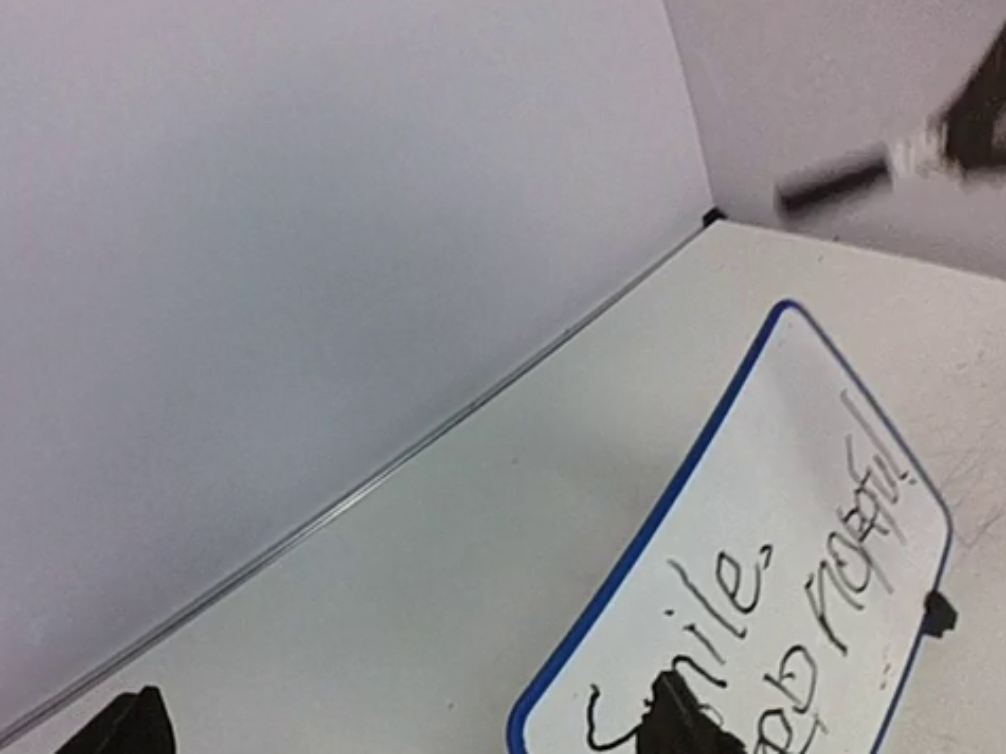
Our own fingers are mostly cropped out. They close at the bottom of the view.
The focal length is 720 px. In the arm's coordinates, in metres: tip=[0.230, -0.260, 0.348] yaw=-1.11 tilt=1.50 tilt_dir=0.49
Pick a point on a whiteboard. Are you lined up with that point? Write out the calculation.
Whiteboard: at (776, 579)
Spot straight below the gripper: below the picture
Error right in the picture: about 0.115 m
Error up in the picture: about 0.164 m
Picture right, in the arm's axes = (cos(yaw), sin(yaw)) = (cos(-1.11), sin(-1.11)) = (0.445, -0.896)
Picture up, in the arm's axes = (-sin(yaw), cos(yaw)) = (0.896, 0.445)
Move = error right * picture right + error up * picture up = 0.115 * (0.445, -0.896) + 0.164 * (0.896, 0.445) = (0.198, -0.030) m
New position = tip + move = (0.230, -0.260) + (0.198, -0.030) = (0.428, -0.290) m
Distance to move = sqrt(0.198^2 + (-0.030)^2) = 0.200 m
Lined up (within 0.02 m)? 0.200 >= 0.02, so no
